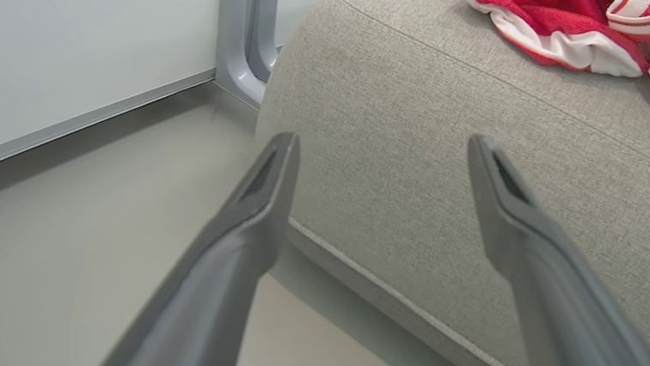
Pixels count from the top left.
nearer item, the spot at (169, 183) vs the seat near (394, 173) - The seat near (394, 173).
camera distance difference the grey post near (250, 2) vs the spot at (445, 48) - 32 cm.
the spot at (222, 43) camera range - 61 cm.
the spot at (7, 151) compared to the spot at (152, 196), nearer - The spot at (7, 151).
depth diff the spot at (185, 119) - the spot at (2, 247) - 19 cm.
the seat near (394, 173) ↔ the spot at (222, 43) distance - 40 cm.
